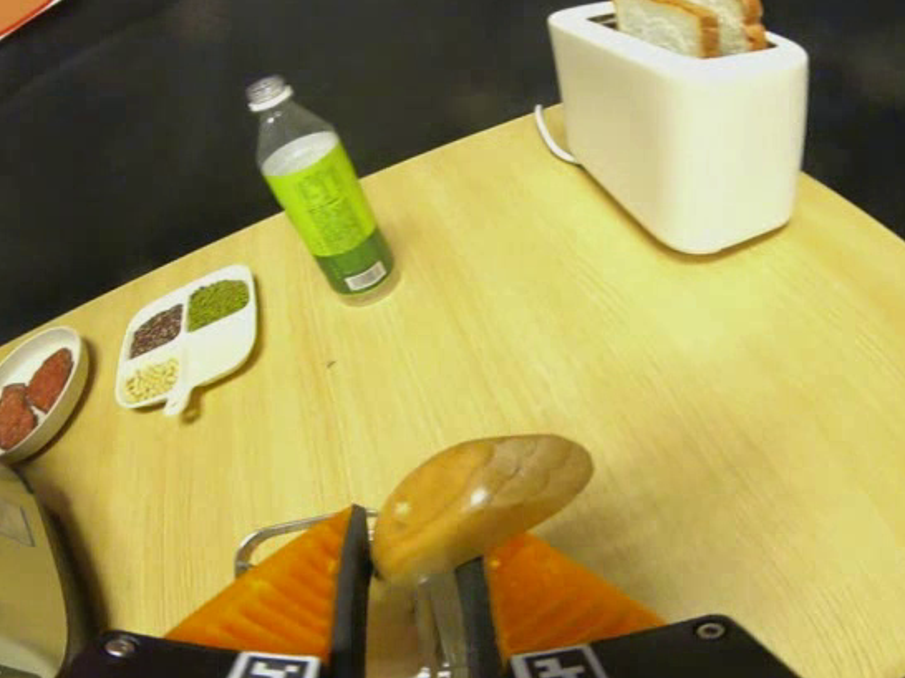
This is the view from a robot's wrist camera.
Measuring x from the photo's centre, increasing to the left, is the white toaster's horizontal error negative or positive?

Negative

If a tool must reach the green bottle located at (325, 199) from the side facing the white toaster, is that right or left, from the camera's view?

Right

